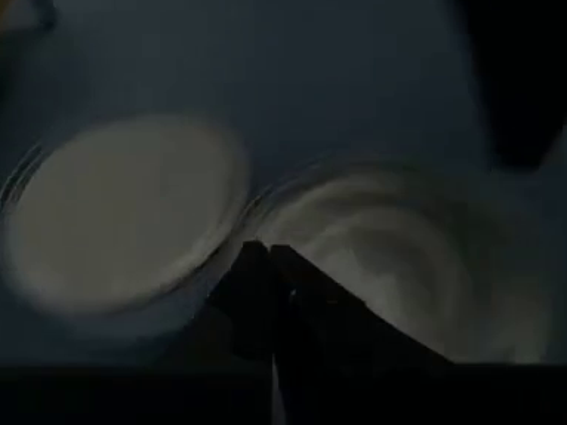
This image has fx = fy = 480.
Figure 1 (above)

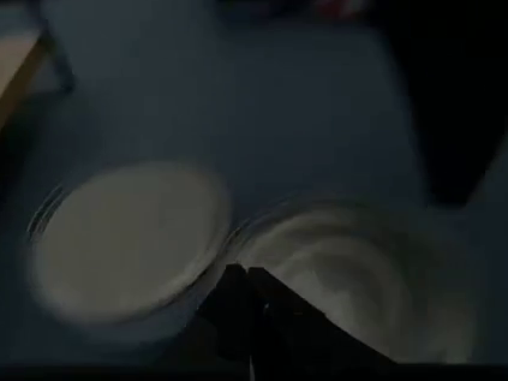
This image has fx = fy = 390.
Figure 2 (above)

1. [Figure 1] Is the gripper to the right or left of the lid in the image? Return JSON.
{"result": "right"}
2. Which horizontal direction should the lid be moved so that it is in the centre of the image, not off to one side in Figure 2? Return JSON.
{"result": "right"}
